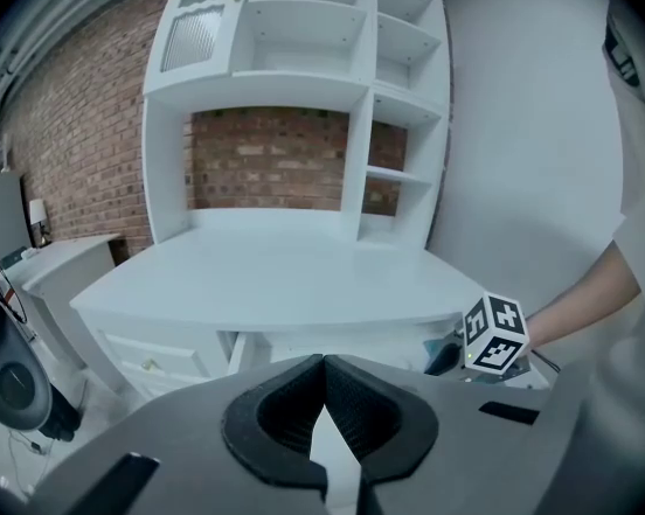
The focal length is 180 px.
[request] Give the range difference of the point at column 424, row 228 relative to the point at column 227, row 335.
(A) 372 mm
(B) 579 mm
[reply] (A) 372 mm
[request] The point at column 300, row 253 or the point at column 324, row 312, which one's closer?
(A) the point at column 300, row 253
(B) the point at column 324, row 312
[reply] (B) the point at column 324, row 312
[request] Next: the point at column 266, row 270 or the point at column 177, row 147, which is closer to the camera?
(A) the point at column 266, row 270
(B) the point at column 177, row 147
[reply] (A) the point at column 266, row 270
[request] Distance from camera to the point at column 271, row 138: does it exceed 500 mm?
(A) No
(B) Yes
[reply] (B) Yes
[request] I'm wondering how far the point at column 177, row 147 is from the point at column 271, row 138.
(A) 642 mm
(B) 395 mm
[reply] (B) 395 mm
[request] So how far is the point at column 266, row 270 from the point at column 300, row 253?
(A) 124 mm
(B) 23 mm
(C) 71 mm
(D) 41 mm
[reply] (A) 124 mm
